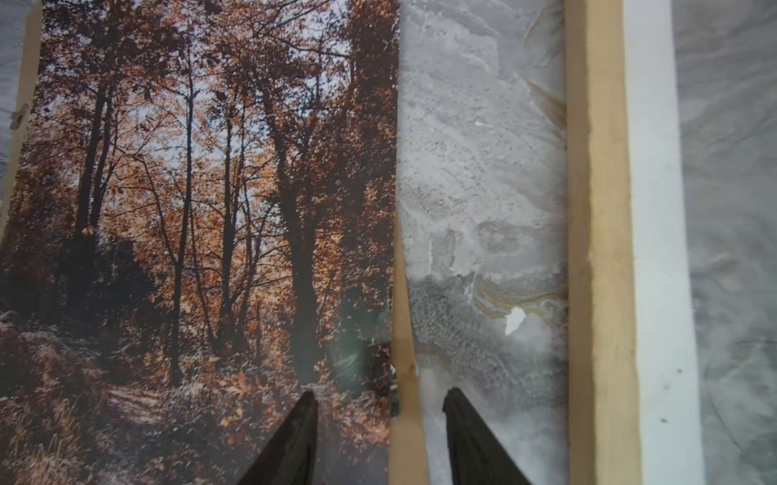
Tell me how far into the scene the wood strip at [605, 462] sits, measured from the camera. Round it. 10 centimetres.
The wood strip at [605, 462] is on the left or the right of the end effector? Right.
